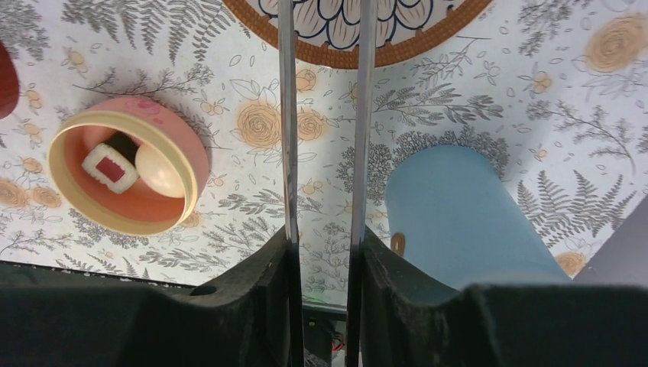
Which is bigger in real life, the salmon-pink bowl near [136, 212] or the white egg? salmon-pink bowl
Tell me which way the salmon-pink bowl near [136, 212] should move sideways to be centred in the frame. right
